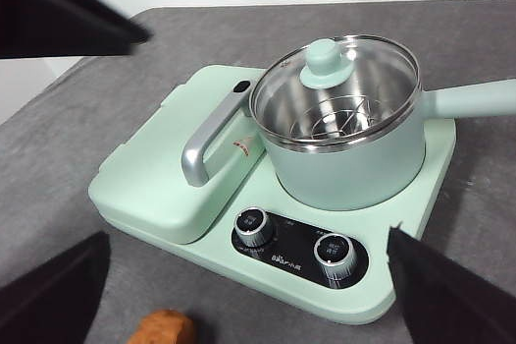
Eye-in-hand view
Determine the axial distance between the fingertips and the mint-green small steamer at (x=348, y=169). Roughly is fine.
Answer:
That'd be 24 cm.
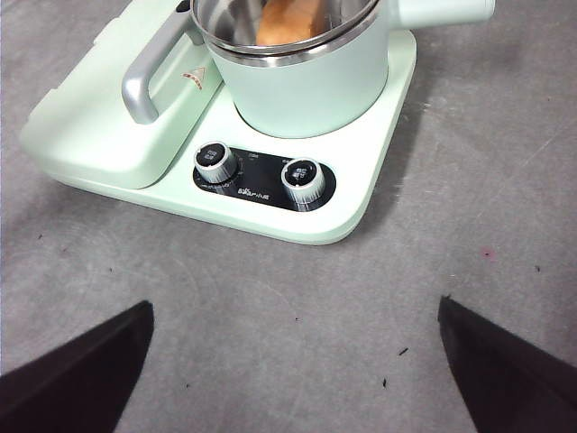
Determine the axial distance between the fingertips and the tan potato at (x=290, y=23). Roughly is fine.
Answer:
That'd be 25 cm.
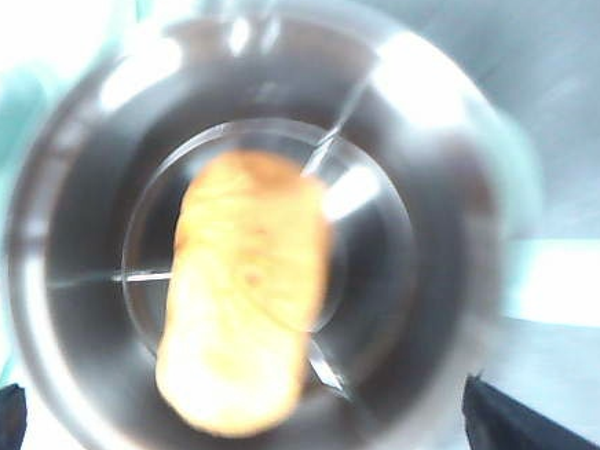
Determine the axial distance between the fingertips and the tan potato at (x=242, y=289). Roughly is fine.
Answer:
That'd be 7 cm.
